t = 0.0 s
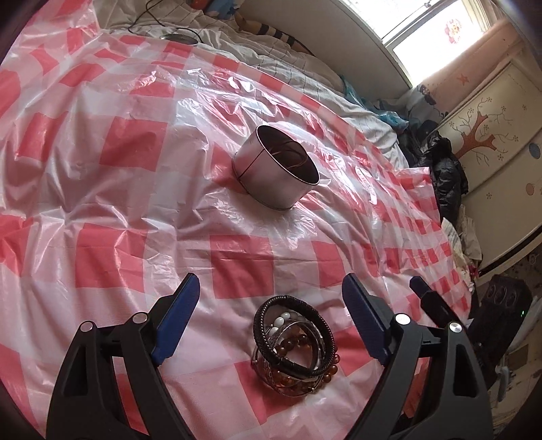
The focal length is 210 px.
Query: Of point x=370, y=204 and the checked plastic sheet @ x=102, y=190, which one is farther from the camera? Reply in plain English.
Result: Point x=370, y=204 is deeper.
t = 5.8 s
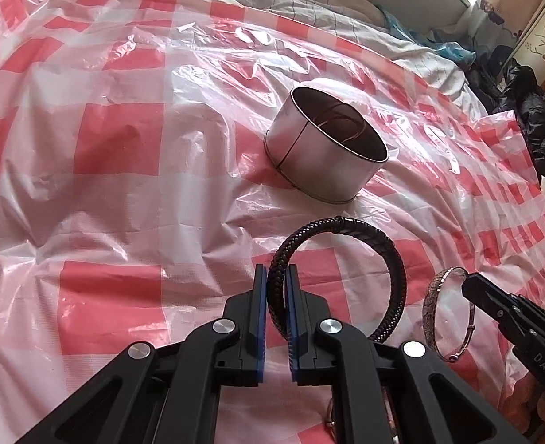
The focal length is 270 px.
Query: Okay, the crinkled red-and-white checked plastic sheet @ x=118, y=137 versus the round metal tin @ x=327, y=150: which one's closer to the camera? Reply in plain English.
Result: The crinkled red-and-white checked plastic sheet, it seems.
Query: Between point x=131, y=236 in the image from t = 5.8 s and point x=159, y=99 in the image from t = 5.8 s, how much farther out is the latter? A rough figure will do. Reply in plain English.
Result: About 3 cm further away.
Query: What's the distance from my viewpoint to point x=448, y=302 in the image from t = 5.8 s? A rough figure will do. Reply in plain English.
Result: Looks like 21 cm.
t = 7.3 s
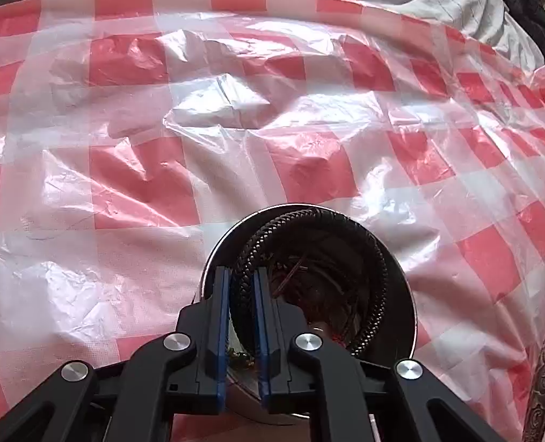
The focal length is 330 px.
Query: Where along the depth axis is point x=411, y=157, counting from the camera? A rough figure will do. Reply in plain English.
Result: I'd estimate 26 cm.
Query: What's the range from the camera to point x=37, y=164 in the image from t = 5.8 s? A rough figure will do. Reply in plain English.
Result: About 12 cm.
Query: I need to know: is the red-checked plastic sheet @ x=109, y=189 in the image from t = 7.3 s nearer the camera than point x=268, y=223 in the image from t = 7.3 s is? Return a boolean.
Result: False
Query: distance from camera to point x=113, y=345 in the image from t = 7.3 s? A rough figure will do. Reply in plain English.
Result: It's about 12 cm away.
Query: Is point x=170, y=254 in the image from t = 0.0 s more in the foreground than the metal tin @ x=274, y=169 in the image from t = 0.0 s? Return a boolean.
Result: True
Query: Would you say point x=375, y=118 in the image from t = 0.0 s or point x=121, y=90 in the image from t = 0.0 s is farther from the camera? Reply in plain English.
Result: Farther: point x=375, y=118 in the image from t = 0.0 s
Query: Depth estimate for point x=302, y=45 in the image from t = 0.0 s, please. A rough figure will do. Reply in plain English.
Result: About 74 cm.
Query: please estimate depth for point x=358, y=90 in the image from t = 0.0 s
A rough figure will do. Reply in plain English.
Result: The camera is 101 cm from point x=358, y=90 in the image from t = 0.0 s.
